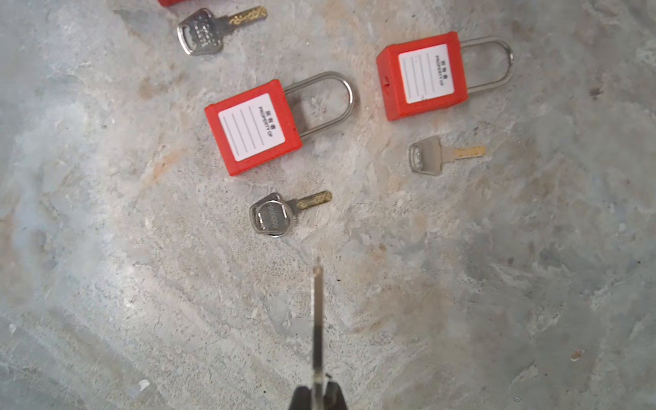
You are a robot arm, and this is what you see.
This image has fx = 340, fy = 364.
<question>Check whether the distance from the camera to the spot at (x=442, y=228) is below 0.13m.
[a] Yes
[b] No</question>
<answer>b</answer>
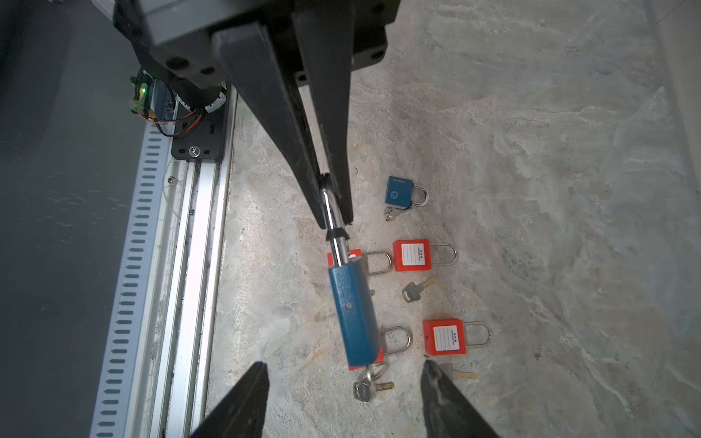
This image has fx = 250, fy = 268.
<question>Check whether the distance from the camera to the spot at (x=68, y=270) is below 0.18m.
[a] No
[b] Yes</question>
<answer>a</answer>
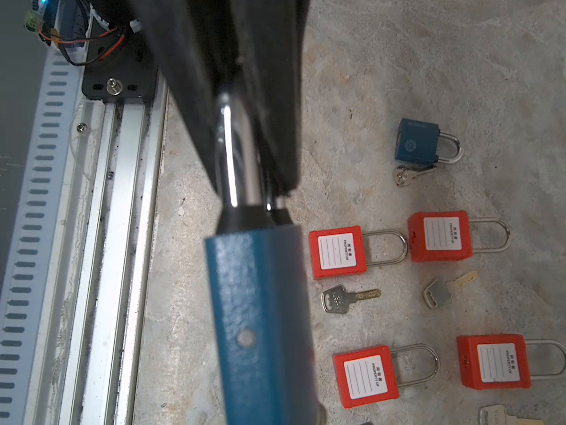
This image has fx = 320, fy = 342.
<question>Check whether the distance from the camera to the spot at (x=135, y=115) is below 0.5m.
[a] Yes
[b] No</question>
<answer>a</answer>
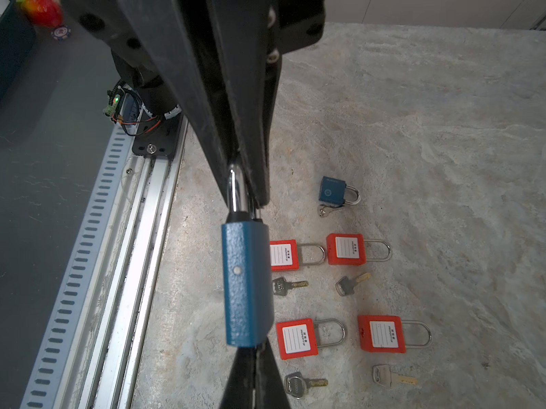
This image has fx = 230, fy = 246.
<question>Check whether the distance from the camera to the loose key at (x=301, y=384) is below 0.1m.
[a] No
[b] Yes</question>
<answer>a</answer>
